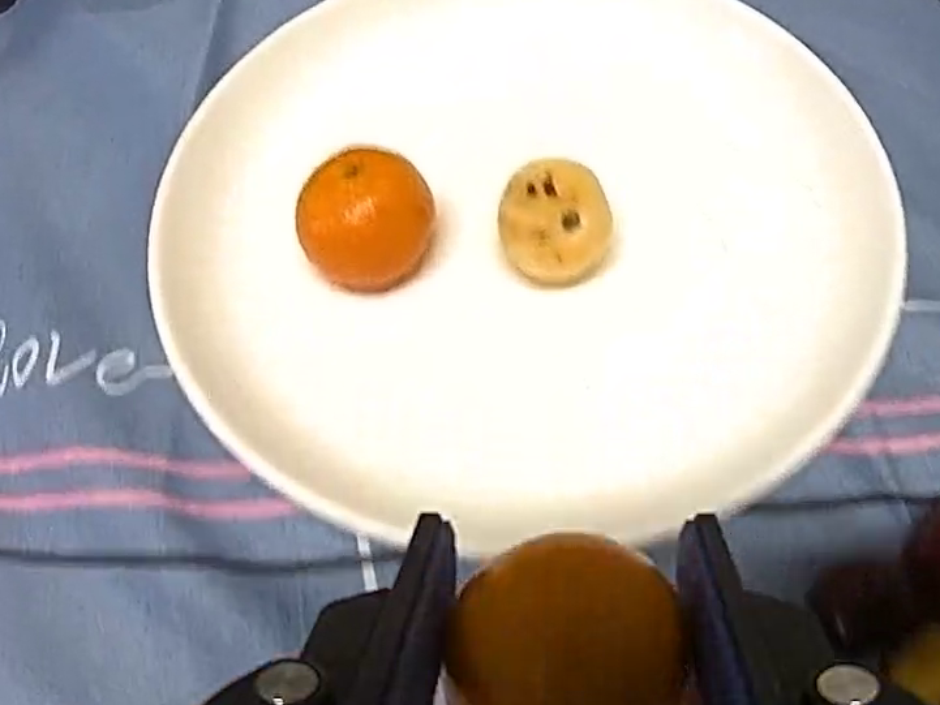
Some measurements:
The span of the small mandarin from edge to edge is 4.4 cm.
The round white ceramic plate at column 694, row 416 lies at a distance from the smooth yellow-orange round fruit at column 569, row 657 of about 15.4 cm.
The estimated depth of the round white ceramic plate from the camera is 24.3 cm.
